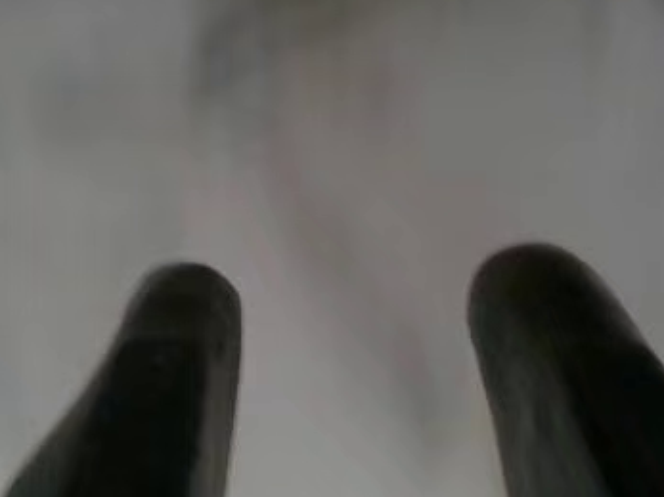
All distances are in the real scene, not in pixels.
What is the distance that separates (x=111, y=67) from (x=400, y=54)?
32.7 cm

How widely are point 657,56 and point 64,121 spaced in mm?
661

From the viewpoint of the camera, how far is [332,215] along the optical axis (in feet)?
2.973

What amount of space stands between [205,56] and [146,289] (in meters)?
0.858

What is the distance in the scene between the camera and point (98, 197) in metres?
0.878

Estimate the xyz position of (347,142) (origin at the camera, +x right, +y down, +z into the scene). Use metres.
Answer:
(0.017, -0.122, 0.898)

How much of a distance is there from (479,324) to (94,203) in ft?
2.718

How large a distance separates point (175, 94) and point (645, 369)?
880mm

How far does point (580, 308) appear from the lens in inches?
3.42

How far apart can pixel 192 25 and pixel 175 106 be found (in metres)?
0.095

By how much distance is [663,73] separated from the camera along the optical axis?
0.866 metres

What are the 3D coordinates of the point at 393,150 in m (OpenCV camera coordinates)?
(0.069, -0.112, 0.893)

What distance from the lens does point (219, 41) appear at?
0.913m

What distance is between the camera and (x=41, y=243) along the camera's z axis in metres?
0.865

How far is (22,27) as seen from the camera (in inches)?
33.35

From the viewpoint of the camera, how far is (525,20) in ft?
2.850

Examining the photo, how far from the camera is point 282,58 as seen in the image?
0.906 metres

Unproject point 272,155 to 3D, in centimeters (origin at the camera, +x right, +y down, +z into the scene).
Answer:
(-7.0, -10.8, 91.1)
